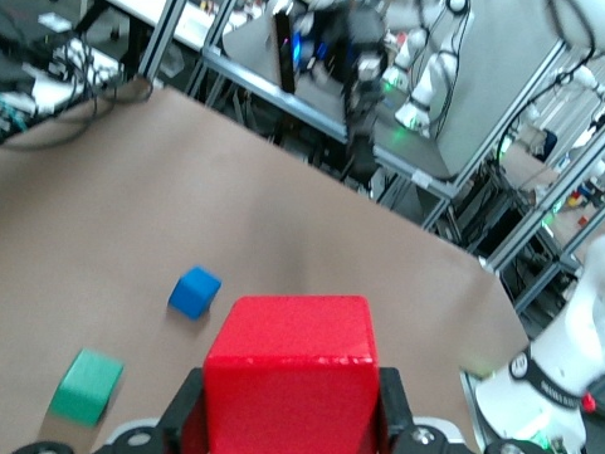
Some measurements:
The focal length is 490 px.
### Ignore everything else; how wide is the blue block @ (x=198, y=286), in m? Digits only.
0.055

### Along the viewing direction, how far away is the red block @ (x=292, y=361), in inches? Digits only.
5.7

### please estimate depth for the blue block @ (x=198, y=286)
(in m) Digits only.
0.721

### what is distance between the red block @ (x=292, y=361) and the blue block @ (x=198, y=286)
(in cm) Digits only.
60.7

